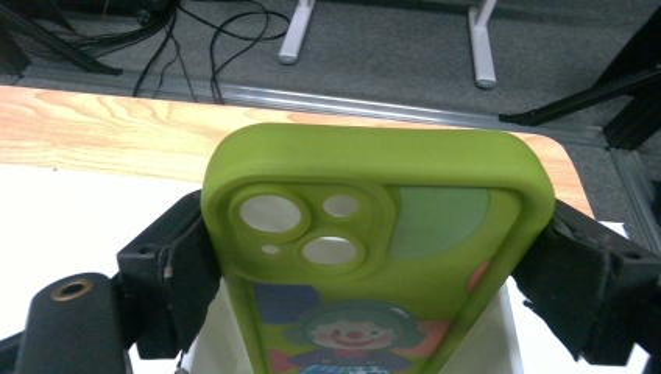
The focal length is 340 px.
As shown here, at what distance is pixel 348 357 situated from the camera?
0.402 feet

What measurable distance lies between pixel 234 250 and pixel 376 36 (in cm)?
149.2

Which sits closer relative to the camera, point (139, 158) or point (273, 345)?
point (273, 345)

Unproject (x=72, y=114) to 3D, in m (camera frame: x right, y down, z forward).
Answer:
(-0.228, -0.063, 0.298)

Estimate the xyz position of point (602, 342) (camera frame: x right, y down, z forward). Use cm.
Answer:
(5.3, 3.0, 6.5)

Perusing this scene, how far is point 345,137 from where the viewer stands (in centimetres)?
7.0

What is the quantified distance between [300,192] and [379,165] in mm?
17

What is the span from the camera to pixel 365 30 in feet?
4.68

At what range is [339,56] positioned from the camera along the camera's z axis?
1.34 m

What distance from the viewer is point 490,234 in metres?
0.08

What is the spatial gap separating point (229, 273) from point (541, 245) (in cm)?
7.4

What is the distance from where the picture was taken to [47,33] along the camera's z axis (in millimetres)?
1100

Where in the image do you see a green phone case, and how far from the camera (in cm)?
(374,234), 7.5 cm

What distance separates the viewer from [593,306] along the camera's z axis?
0.06 m

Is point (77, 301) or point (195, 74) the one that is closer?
point (77, 301)

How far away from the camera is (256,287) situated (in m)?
0.09

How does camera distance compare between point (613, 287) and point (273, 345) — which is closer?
point (613, 287)

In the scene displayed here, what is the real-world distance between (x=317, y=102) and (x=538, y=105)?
81.6 cm
